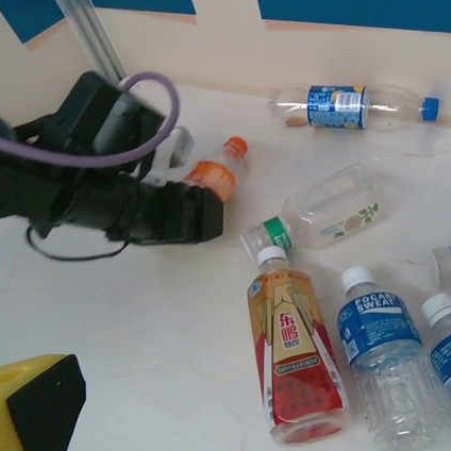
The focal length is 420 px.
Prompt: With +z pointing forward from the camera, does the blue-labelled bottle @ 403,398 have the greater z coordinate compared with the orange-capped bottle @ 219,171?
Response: no

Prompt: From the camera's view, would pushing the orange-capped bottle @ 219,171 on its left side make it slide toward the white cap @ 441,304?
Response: yes

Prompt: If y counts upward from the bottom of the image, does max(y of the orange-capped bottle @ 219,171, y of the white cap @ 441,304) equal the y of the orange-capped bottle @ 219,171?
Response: yes

